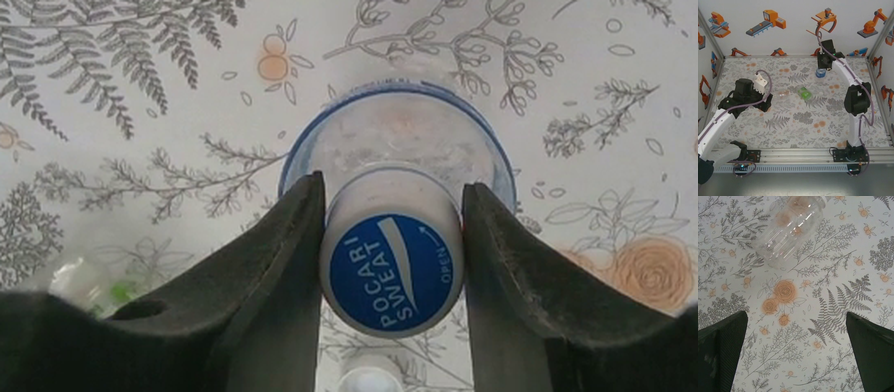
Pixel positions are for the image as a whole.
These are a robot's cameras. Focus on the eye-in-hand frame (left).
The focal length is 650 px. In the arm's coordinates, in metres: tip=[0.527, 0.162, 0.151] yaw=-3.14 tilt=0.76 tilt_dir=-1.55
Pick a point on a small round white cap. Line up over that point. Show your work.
Small round white cap: pixel (370, 387)
Where the gripper would land: (395, 192)
Error right in the image: about -0.016 m
Error up in the image: about -0.127 m
Image right, in the arm's axes = (cos(yaw), sin(yaw)) = (cos(-3.14), sin(-3.14)) = (-1.000, -0.002)
Image up, in the arm's axes = (-sin(yaw), cos(yaw)) = (0.002, -1.000)
Move = error right * image right + error up * image up = -0.016 * (-1.000, -0.002) + (-0.127) * (0.002, -1.000) = (0.016, 0.127) m
New position = tip + move = (0.527, 0.162) + (0.016, 0.127) = (0.543, 0.289) m
Distance to move = sqrt(0.016^2 + 0.127^2) = 0.128 m
Lined up already (within 0.02 m)? 0.128 >= 0.02, so no
